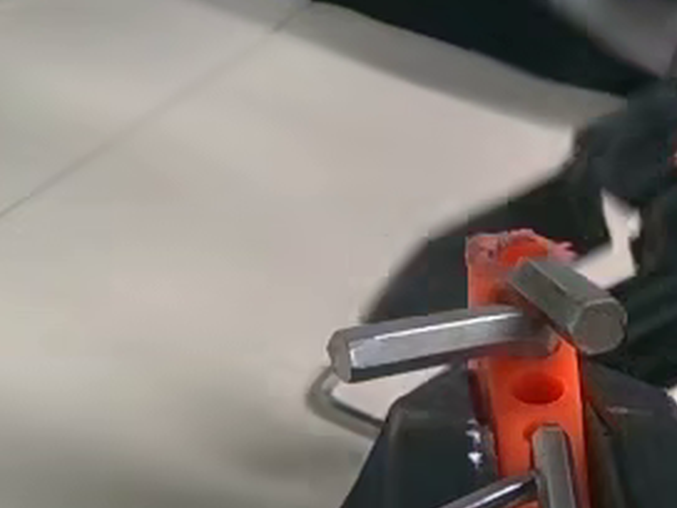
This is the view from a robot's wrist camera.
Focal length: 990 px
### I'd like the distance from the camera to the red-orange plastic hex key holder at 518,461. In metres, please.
0.075

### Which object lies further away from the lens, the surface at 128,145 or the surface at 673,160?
surface at 128,145

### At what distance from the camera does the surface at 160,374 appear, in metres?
0.317

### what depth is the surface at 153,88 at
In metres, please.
0.510

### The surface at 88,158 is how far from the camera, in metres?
0.439

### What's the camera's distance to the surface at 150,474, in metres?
0.276

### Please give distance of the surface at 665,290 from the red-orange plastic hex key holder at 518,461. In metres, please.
0.138

